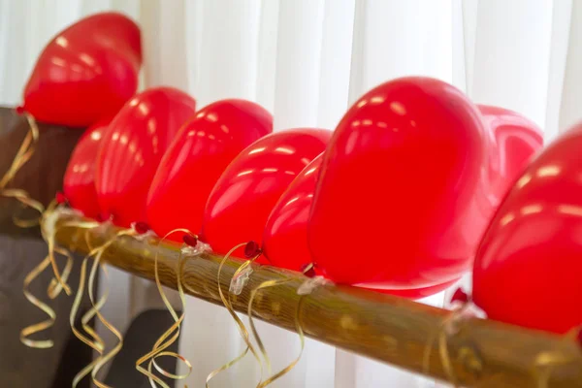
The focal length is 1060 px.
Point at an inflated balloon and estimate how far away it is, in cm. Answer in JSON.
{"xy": [402, 188], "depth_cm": 116.1}
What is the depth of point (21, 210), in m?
2.233
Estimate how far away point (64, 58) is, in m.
2.066
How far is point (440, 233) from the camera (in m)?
1.160
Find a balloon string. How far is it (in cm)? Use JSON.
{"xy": [39, 306], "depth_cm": 212.0}
